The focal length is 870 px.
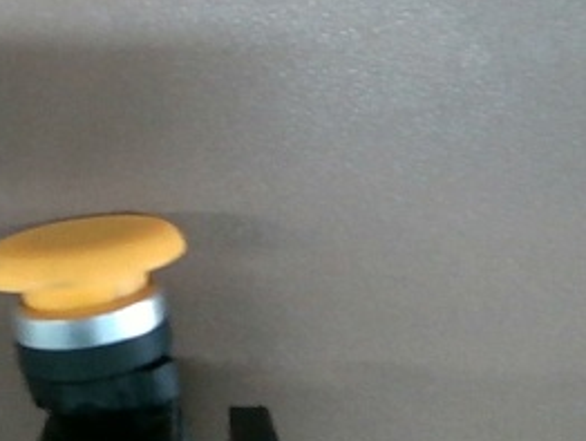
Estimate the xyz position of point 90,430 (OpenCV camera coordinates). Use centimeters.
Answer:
(-3.8, 3.9, 16.3)

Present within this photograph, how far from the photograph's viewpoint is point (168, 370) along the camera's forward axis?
0.547 ft

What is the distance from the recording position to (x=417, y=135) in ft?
0.58

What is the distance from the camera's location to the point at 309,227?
177 mm

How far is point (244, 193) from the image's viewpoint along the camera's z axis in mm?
174

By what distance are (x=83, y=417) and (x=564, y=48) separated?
0.12 metres

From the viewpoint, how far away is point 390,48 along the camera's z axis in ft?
0.57

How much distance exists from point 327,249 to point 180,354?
3.7cm

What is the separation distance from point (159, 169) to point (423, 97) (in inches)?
2.13

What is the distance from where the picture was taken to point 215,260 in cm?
17.5

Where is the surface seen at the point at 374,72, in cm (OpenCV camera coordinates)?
(1.6, -2.9, 17.4)

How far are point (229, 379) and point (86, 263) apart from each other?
4.3cm

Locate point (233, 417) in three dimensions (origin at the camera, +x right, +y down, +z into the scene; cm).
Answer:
(-1.1, 3.5, 15.9)

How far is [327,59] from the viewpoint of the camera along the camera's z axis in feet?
0.56

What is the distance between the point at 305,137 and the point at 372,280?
32mm

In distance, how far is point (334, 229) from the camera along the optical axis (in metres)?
0.18

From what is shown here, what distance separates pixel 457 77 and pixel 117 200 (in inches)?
2.82

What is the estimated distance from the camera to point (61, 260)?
0.15m
